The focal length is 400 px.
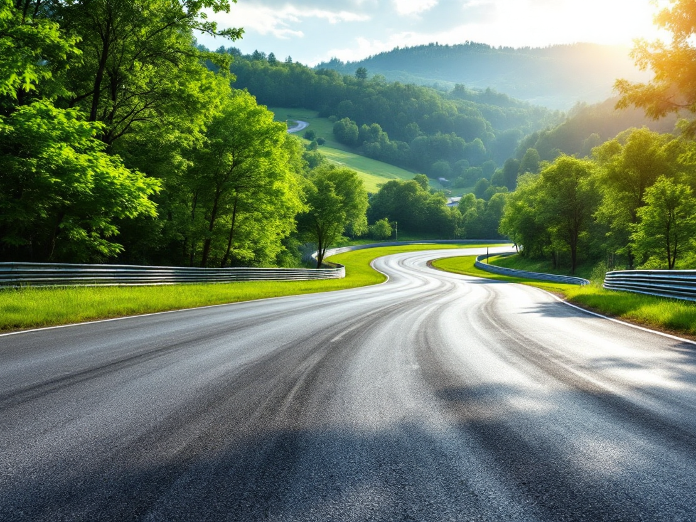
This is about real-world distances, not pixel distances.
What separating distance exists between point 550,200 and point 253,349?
51235 mm

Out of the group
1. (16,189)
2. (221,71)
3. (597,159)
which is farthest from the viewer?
(597,159)

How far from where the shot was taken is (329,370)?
511 centimetres

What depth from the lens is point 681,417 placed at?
11.4 feet

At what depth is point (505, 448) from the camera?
284 cm

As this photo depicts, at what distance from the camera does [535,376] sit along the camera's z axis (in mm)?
4849

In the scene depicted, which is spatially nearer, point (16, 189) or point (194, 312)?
point (194, 312)

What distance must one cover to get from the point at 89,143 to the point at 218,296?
23.5ft

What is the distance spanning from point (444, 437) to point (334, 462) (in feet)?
2.99

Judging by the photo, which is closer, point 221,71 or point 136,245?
point 221,71

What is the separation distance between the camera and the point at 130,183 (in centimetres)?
1459

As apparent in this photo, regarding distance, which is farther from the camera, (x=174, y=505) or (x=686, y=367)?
(x=686, y=367)

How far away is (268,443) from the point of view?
114 inches

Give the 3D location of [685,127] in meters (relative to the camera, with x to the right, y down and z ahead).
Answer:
(11.90, -4.70, 14.02)

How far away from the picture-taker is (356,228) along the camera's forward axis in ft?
204

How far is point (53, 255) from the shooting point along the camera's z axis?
60.3 feet

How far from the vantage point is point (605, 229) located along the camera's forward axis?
4684cm

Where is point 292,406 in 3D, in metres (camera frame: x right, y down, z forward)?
(-0.52, 1.37, 3.70)

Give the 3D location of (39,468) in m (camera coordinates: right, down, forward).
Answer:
(-1.96, 1.32, 2.50)

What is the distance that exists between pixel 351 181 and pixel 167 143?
4236cm

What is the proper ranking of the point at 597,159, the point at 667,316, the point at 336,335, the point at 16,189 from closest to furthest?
the point at 336,335 → the point at 667,316 → the point at 16,189 → the point at 597,159

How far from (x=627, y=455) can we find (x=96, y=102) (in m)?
19.3

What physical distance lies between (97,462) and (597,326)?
10.4 metres
